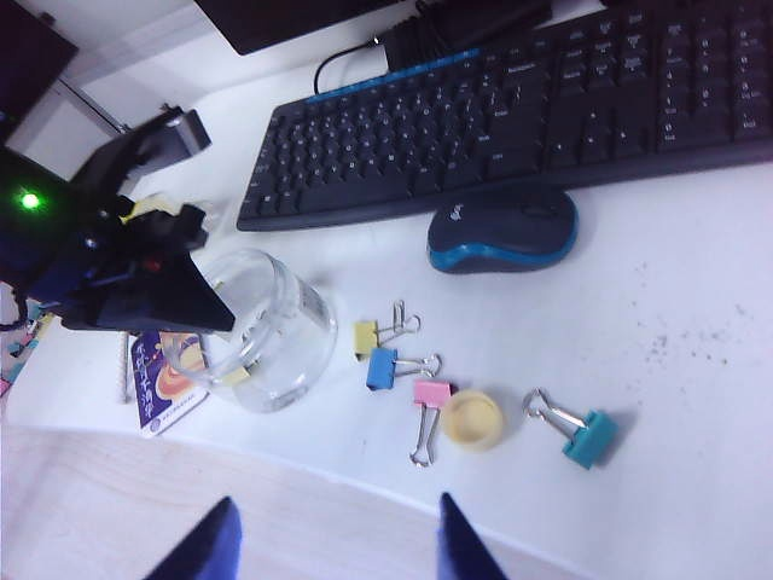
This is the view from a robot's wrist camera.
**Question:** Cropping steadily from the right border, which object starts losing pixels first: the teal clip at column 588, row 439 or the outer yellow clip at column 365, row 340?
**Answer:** The teal clip

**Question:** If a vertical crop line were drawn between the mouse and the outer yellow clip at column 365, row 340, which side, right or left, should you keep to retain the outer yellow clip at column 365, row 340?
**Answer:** Left

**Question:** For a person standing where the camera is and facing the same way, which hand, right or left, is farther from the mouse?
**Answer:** Left

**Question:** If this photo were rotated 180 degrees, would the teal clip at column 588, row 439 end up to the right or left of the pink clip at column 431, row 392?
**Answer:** Left

